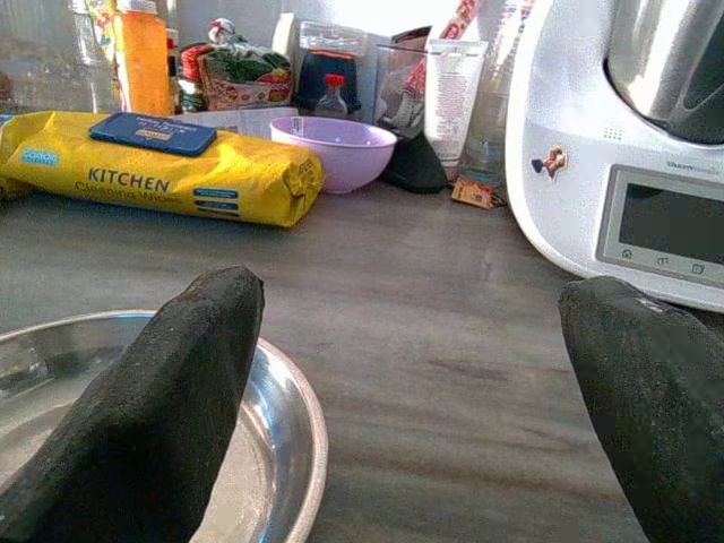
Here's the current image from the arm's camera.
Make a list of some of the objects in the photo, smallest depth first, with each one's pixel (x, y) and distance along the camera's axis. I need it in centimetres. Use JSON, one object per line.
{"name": "metal bowl", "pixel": [268, 488], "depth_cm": 17.2}
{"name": "yellow cleaning wipes pack", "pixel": [236, 178], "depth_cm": 34.9}
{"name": "white kitchen machine", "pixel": [614, 137], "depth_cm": 38.0}
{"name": "purple bowl", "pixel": [353, 154], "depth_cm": 45.7}
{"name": "orange bottle", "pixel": [141, 48], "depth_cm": 47.1}
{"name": "white tube", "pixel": [454, 68], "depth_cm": 53.9}
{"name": "small bottle with red cap", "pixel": [332, 104], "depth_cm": 57.4}
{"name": "clear plastic container", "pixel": [401, 70], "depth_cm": 57.9}
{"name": "clear plastic container", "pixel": [337, 39], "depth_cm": 59.3}
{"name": "clear plastic bottle", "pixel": [483, 156], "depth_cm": 59.4}
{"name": "clear plastic container", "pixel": [51, 58], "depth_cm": 61.4}
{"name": "clear plastic bottle", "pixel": [102, 95], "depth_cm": 62.2}

